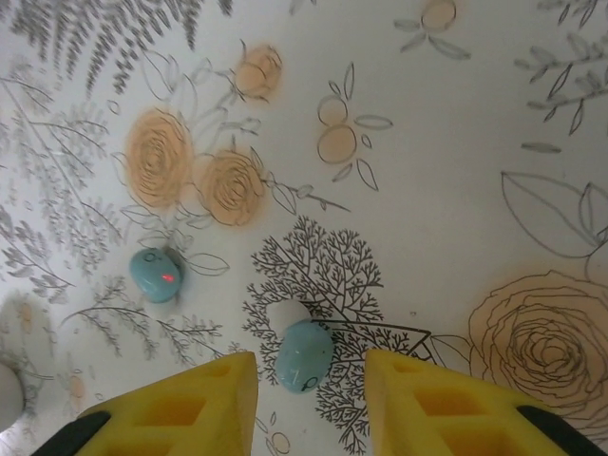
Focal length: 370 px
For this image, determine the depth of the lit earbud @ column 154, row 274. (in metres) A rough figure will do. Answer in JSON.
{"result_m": 0.14}
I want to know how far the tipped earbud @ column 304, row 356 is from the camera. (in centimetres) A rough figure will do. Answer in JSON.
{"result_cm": 11}
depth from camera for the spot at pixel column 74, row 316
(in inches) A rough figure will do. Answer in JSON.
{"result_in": 7}
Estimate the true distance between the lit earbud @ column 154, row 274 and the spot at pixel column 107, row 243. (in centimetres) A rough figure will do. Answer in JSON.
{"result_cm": 5}
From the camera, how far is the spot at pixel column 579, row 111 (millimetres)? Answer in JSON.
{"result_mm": 82}
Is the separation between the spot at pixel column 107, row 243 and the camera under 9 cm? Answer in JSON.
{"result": false}
